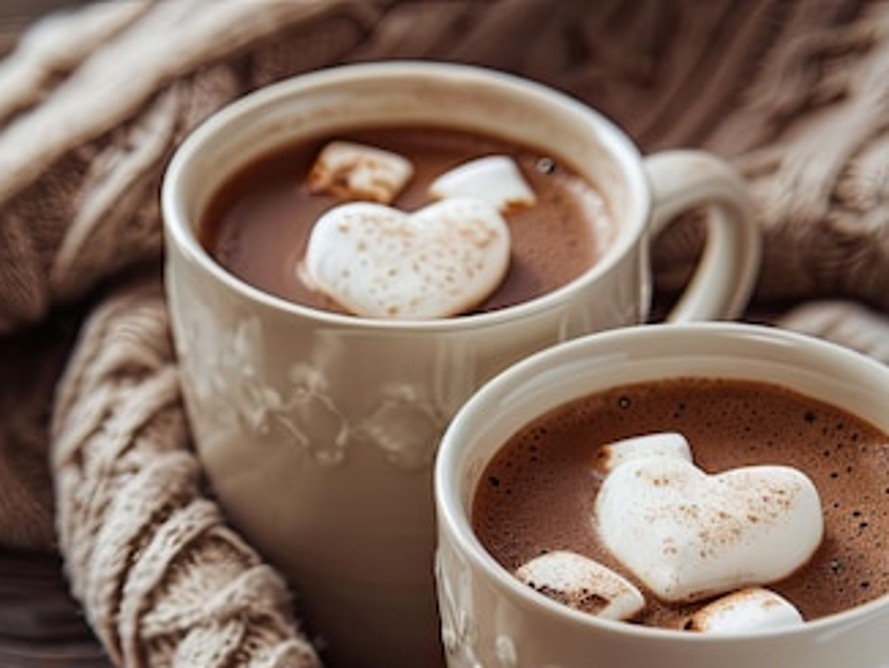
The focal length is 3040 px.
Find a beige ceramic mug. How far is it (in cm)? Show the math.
Location: (388, 380)
Edges: (252, 538), (574, 102)
Span in pixels = √((574 − 252)² + (538 − 102)²) = 542 px
Actual span ≈ 10.0 cm
Distance = focal length × actual span / span in pixels = 3040 × 10.0 / 542 = 56.1 cm
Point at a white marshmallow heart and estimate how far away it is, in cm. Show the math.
Location: (704, 524)
Edges: (595, 513), (819, 533)
Span in pixels = √((819 − 595)² + (533 − 513)²) = 225 px
Actual span ≈ 3.6 cm
Distance = focal length × actual span / span in pixels = 3040 × 3.6 / 225 = 48.6 cm
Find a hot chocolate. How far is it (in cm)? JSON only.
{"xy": [718, 440], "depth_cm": 51.8}
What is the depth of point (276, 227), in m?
0.581
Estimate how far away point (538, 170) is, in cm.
59.0
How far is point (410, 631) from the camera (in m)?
0.570
